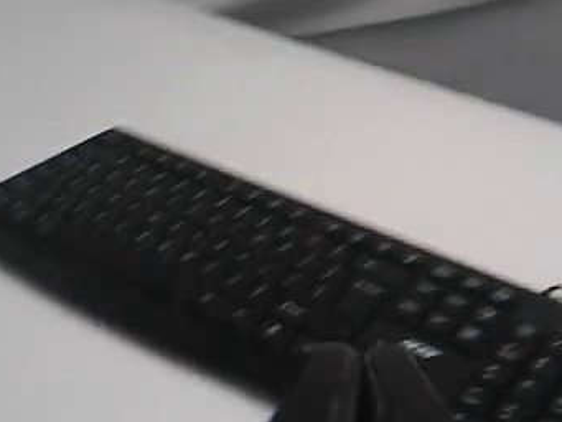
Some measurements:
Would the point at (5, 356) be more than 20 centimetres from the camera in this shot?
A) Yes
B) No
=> A)
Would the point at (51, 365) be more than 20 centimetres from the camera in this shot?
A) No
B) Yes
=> B)
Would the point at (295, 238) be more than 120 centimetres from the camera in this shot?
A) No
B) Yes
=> A)
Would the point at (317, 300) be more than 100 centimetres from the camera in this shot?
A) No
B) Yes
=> A)
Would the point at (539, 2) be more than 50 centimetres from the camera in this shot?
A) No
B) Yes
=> B)
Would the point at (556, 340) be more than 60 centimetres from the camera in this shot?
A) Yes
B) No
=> B)
